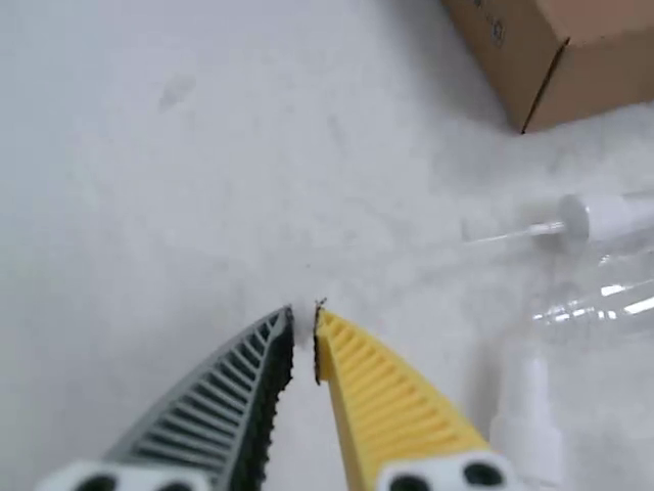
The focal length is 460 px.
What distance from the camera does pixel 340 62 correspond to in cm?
24.6

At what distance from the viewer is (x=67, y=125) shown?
0.782ft

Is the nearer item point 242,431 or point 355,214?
point 242,431

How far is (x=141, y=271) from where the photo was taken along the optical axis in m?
0.197

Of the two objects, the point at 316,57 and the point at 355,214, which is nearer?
the point at 355,214

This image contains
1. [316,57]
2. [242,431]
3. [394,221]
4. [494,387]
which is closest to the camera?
[242,431]

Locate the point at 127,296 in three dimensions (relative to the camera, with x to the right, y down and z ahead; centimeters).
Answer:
(-8.4, 2.1, 19.3)

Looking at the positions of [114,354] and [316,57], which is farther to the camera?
[316,57]

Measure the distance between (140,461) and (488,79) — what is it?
21.9cm

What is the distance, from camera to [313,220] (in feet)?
0.666

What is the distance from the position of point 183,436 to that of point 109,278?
0.425 feet

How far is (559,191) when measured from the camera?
201 mm

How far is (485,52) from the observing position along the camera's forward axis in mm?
222

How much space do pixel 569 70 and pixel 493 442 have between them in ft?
0.473

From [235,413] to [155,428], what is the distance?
15mm

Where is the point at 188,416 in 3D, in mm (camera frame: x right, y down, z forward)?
(-28, 34, 93)

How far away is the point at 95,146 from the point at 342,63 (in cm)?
13.3

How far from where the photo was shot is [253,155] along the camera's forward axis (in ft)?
0.726

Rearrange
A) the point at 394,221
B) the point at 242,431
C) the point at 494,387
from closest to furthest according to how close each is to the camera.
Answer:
the point at 242,431, the point at 494,387, the point at 394,221

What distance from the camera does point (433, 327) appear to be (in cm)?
17.7

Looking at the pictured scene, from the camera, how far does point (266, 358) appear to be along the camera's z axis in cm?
11.2

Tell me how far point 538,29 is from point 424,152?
0.214 feet

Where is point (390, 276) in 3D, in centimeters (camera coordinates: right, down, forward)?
(2.6, 1.2, 18.8)
